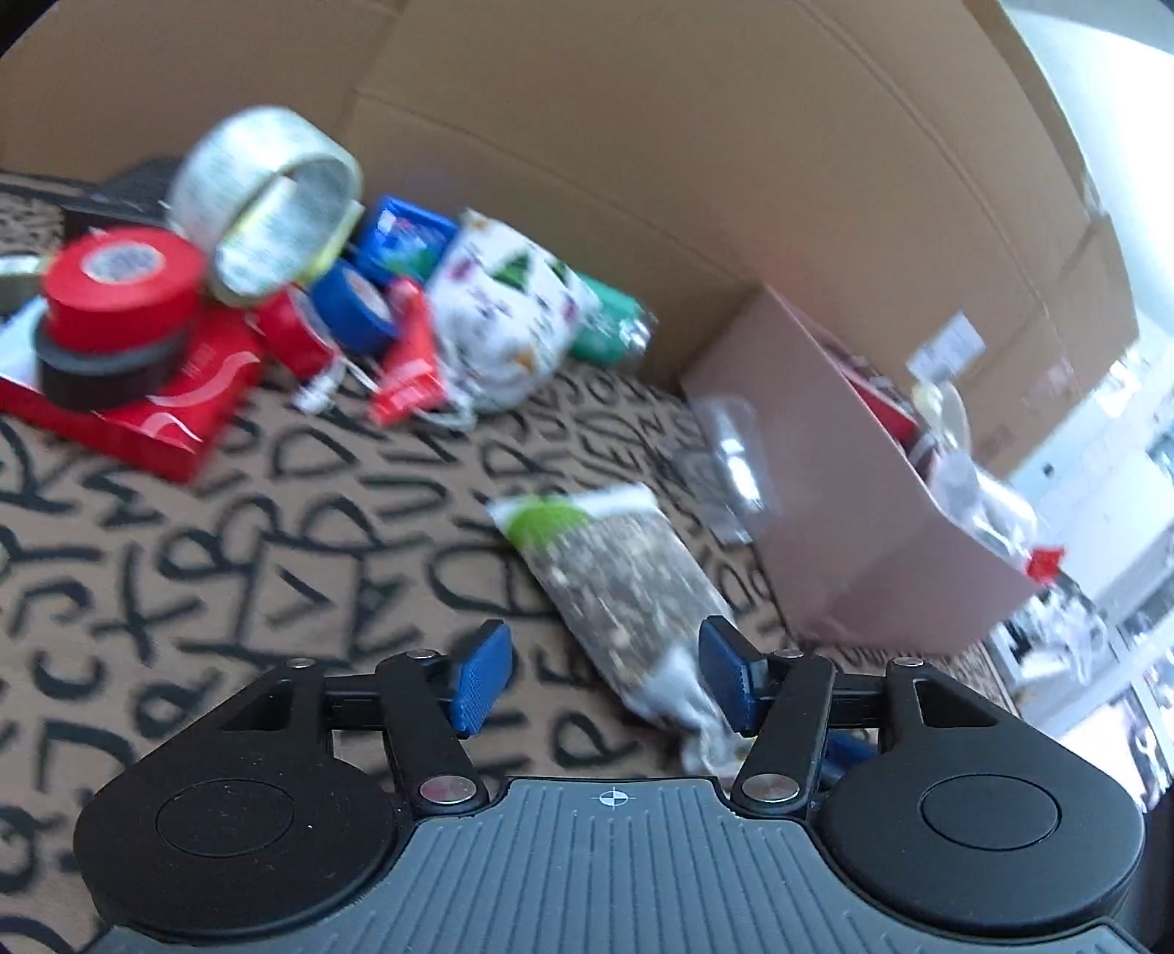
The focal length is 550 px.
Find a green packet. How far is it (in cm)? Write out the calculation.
Location: (610, 330)
Edge pixels: (598, 366), (619, 290)
Size in pixels = √((619 - 598)² + (366 - 290)²) = 79 px
True size ≈ 5.9 cm
Distance from the camera = focal length · true size / size in pixels = 550 · 5.9 / 79 = 41.1 cm
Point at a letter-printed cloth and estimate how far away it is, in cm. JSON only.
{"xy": [221, 558], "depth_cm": 15.4}
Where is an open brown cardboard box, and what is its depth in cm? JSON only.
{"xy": [844, 528], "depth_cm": 30.1}
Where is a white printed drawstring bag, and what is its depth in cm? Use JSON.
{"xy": [507, 315], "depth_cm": 27.1}
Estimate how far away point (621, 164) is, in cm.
33.7
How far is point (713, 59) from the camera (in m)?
0.282
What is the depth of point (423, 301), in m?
0.269
